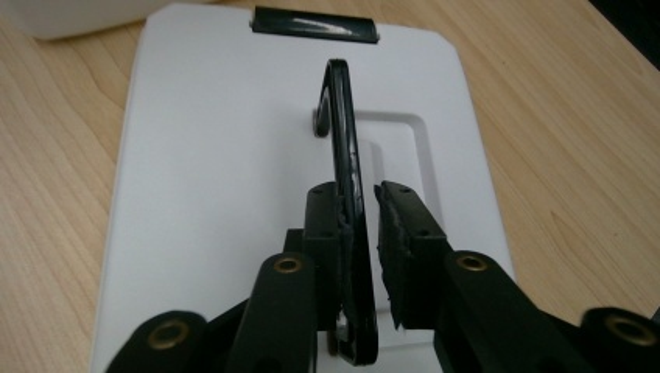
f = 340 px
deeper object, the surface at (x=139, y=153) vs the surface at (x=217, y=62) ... surface at (x=217, y=62)
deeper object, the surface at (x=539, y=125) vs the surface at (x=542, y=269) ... surface at (x=539, y=125)
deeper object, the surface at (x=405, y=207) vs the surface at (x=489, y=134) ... surface at (x=489, y=134)
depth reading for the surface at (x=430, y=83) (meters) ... 0.188
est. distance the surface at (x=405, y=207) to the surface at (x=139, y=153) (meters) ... 0.115
